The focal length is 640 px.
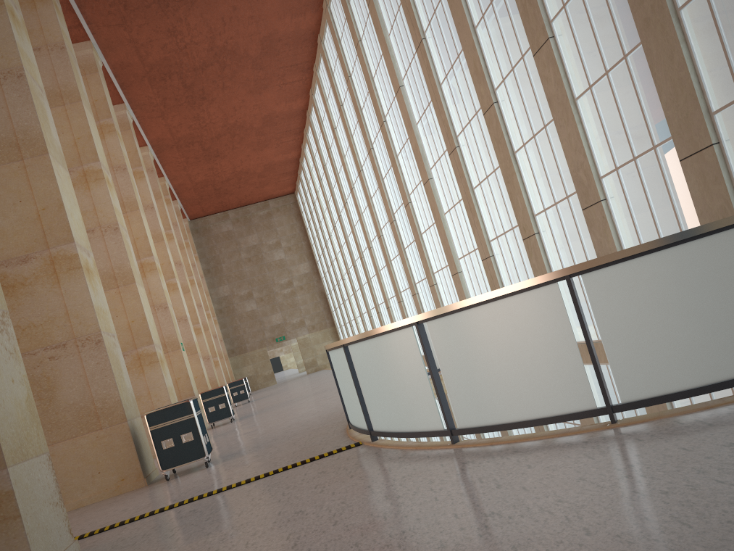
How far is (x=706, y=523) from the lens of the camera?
3.80 meters

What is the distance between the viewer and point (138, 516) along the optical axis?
9916mm

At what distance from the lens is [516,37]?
14952 mm

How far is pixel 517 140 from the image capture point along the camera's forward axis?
16.2 m

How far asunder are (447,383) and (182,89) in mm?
31294

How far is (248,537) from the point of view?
673 centimetres

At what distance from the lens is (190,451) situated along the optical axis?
13.6 meters

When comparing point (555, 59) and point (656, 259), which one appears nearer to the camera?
point (656, 259)

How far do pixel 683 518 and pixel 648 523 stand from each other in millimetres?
210

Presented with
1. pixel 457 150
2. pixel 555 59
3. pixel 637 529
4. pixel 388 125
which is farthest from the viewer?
pixel 388 125

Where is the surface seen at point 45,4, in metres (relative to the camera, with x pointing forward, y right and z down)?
(21.58, -10.50, -8.81)

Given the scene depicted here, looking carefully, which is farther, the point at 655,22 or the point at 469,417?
the point at 655,22

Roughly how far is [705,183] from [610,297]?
4.74 meters

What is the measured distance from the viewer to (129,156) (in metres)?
34.4

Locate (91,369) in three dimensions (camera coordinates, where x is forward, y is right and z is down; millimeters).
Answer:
(13941, -6031, 2056)

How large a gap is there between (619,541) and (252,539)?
4047mm

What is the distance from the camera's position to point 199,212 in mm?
59789

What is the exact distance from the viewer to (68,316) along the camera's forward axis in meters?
14.1

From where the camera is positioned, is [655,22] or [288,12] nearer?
[655,22]

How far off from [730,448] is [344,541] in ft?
10.8

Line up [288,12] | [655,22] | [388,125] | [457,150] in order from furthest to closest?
[288,12]
[388,125]
[457,150]
[655,22]

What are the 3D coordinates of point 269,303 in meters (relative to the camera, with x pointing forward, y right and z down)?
(61.73, -9.42, 2.70)

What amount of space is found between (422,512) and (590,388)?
2431 mm
